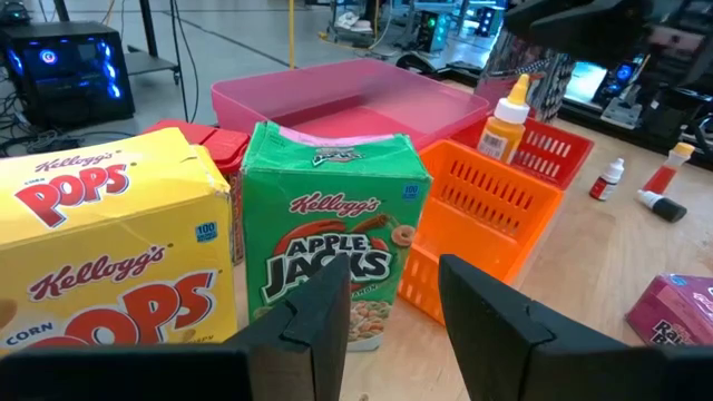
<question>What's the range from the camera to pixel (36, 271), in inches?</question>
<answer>3.8 in</answer>
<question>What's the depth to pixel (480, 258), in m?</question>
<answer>0.289 m</answer>
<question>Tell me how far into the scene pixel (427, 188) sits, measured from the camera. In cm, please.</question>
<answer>14.0 cm</answer>
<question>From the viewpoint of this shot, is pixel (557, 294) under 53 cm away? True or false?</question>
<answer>True</answer>
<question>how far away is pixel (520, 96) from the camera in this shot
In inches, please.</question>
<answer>11.9 in</answer>
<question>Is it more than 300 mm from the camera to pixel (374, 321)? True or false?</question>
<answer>False</answer>
